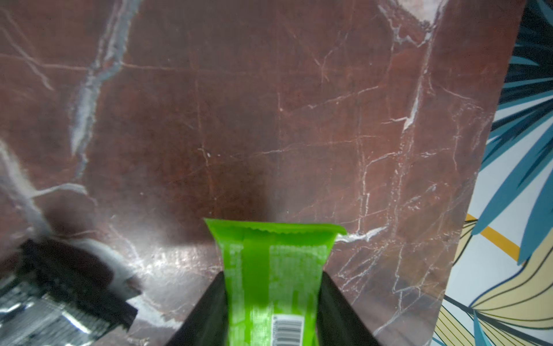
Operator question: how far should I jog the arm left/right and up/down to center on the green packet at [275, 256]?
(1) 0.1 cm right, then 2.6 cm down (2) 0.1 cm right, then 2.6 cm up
2
